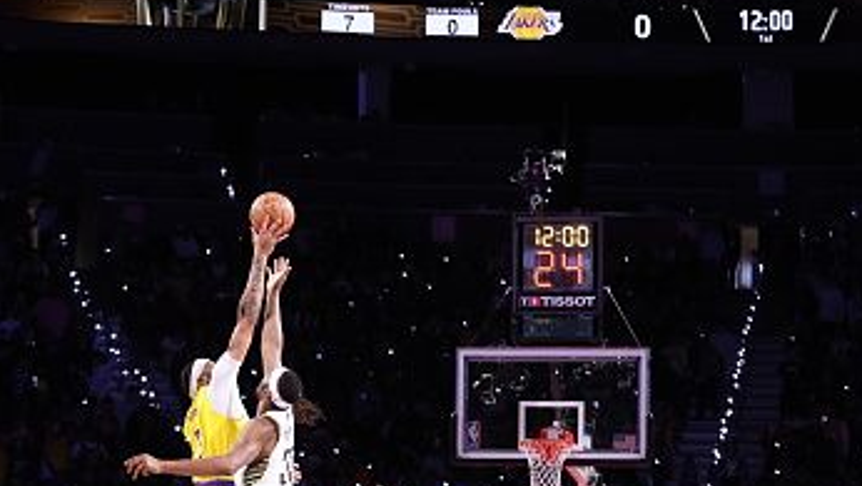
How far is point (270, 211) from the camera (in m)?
11.711
